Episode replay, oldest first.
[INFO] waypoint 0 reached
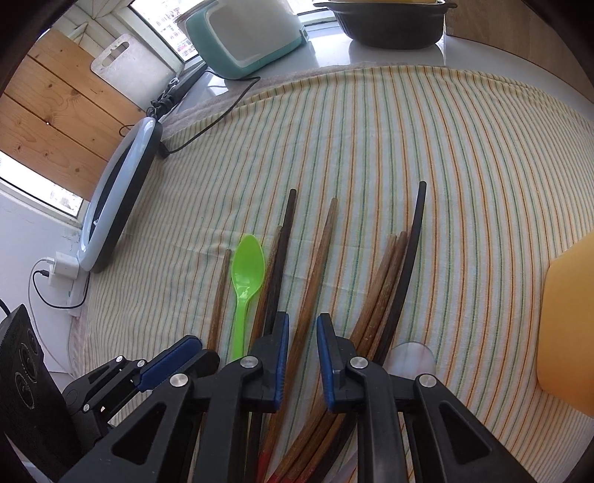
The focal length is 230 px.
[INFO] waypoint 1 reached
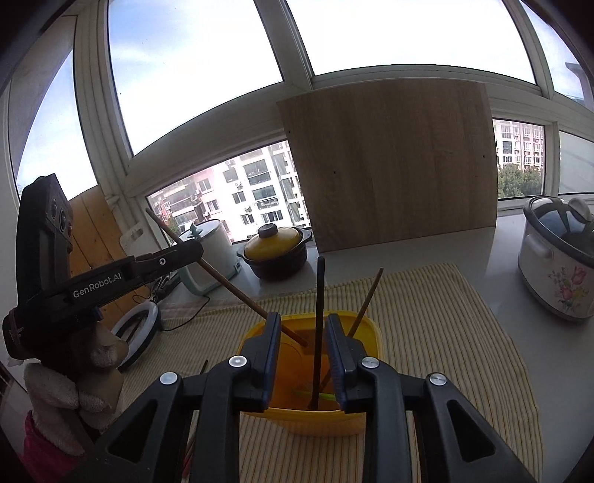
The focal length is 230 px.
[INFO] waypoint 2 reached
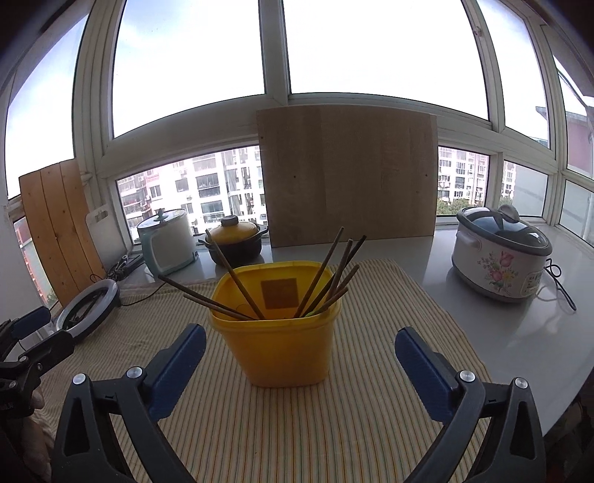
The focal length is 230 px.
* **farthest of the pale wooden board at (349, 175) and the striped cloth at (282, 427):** The pale wooden board.
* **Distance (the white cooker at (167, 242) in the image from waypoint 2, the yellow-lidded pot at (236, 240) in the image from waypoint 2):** 20.1 centimeters.
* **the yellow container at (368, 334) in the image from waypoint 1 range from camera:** 21.3 centimeters.
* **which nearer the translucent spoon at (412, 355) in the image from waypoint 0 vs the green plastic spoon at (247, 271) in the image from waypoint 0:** The translucent spoon.
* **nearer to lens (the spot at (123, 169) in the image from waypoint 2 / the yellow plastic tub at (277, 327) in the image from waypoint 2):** The yellow plastic tub at (277, 327) in the image from waypoint 2.
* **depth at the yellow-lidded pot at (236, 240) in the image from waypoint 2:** 56.8 centimeters.
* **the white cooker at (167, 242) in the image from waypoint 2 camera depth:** 55.6 centimeters.
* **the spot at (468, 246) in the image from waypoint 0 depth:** 10.6 centimeters.
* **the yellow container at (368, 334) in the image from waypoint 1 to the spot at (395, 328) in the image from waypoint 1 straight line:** 16.6 centimeters.
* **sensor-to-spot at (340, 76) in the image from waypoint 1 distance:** 44.7 centimeters.
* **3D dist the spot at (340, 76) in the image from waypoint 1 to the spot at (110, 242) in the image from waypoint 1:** 85.5 centimeters.
